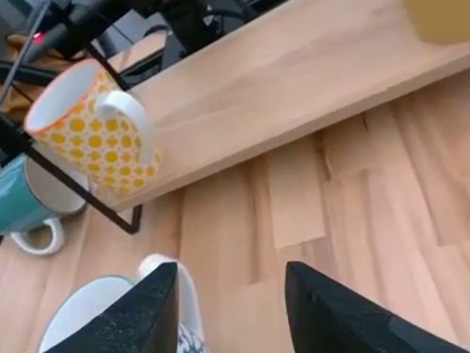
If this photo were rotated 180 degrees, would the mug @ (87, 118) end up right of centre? Yes.
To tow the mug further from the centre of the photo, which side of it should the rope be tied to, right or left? Left.
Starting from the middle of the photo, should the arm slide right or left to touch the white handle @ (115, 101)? Left.
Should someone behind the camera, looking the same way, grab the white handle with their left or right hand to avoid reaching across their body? Left.
